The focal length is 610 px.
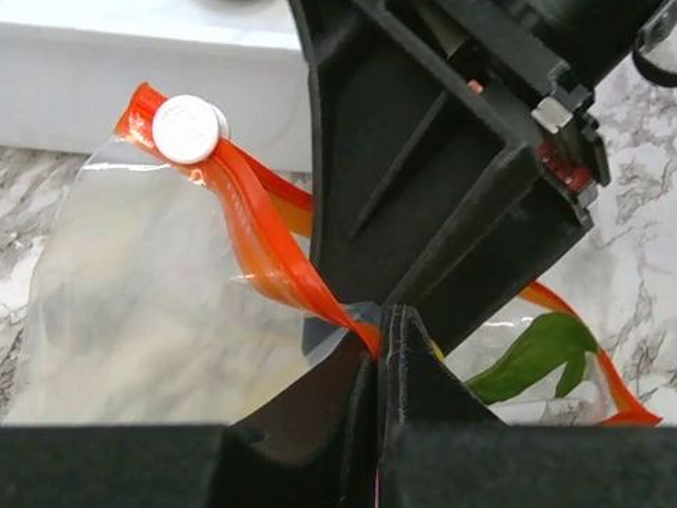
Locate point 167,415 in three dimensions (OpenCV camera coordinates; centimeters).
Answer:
(-9.9, 9.5, 37.7)

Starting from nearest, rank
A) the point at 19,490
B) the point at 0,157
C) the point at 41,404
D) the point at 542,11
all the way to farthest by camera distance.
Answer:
the point at 19,490 → the point at 542,11 → the point at 41,404 → the point at 0,157

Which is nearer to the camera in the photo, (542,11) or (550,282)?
(542,11)

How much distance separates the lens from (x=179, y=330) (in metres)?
0.41

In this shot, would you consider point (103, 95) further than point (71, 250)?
No

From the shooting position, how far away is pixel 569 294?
0.42 meters

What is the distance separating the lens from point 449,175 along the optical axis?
0.489 ft

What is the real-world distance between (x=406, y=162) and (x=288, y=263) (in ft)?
0.13

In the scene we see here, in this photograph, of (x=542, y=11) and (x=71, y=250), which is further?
(x=71, y=250)

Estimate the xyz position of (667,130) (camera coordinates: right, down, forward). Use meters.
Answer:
(0.289, -0.109, 0.502)

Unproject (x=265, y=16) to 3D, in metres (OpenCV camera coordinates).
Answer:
(-0.065, -0.220, 0.572)

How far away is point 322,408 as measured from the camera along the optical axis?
0.284 feet

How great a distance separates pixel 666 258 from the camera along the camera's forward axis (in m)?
0.43

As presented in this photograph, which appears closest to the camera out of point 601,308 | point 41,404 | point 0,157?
point 41,404

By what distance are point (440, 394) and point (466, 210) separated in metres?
0.06

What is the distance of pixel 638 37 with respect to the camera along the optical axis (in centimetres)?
17.4

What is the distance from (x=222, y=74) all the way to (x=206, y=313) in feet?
0.50

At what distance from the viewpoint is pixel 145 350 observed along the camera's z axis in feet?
1.31

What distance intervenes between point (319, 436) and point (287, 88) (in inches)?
12.89

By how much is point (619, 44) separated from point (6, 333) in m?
0.39

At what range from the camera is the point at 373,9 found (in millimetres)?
147

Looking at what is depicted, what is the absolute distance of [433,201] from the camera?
0.497 feet

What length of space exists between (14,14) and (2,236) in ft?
0.53
